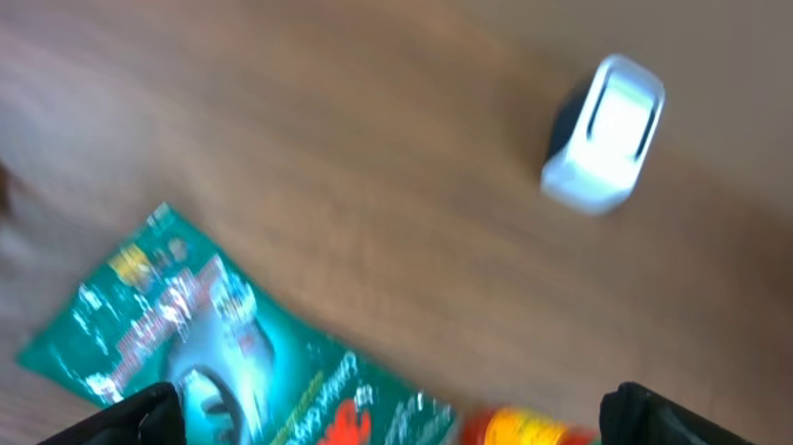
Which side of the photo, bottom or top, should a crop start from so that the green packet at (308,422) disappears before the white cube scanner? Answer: Bottom
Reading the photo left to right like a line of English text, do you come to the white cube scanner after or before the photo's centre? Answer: After
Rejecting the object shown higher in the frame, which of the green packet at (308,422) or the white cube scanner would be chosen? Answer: The green packet
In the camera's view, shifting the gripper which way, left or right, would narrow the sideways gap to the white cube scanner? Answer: Right
